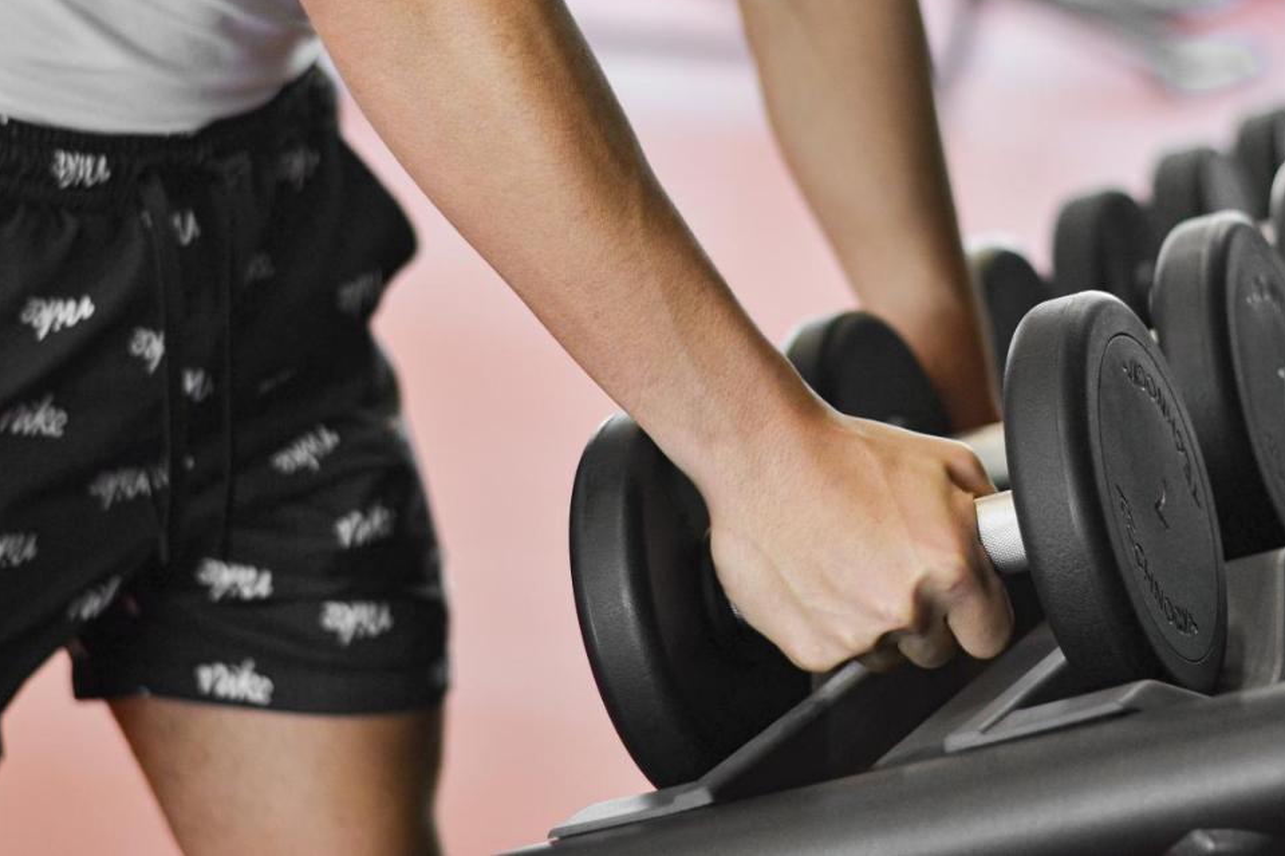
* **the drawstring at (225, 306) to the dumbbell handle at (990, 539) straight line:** 0.38 m
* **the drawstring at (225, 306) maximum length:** 0.18 m
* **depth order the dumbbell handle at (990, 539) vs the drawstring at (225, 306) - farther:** the drawstring
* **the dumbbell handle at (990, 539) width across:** 0.03 m
